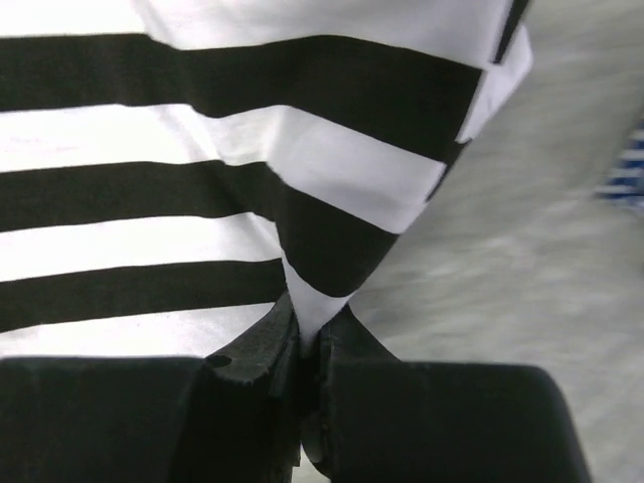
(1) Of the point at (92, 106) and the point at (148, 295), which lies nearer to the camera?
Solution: Between the point at (92, 106) and the point at (148, 295), the one that comes first in depth is the point at (92, 106).
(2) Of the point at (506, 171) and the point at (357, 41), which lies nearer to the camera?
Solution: Between the point at (506, 171) and the point at (357, 41), the one that comes first in depth is the point at (357, 41).
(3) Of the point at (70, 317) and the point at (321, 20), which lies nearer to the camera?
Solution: Between the point at (70, 317) and the point at (321, 20), the one that comes first in depth is the point at (321, 20).
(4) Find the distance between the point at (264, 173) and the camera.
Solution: The point at (264, 173) lies at roughly 149 millimetres from the camera.
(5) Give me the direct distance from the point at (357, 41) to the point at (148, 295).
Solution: A straight line from the point at (357, 41) to the point at (148, 295) would be 130 millimetres long.
